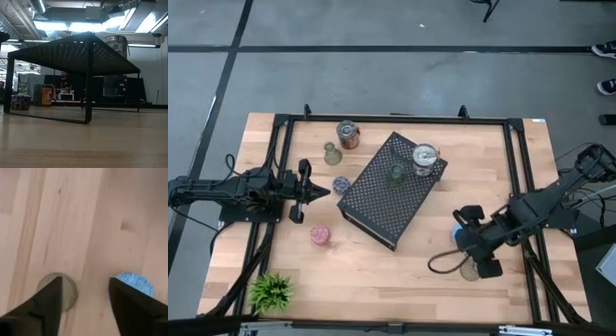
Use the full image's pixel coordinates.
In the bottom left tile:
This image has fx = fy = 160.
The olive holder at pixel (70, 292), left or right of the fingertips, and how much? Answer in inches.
0.6 to the left
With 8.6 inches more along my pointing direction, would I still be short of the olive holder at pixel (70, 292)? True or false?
false
